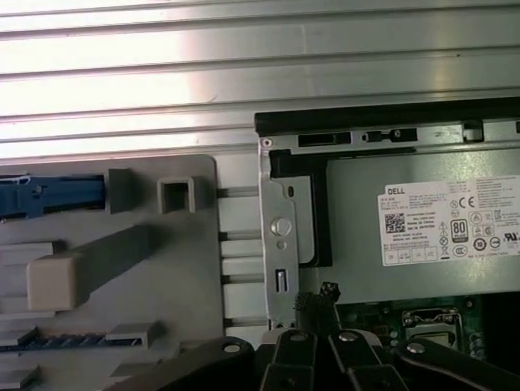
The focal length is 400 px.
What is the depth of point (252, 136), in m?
0.367
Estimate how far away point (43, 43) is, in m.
0.369
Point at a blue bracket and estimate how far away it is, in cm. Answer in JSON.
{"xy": [22, 196], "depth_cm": 22.1}
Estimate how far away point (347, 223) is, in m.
0.207
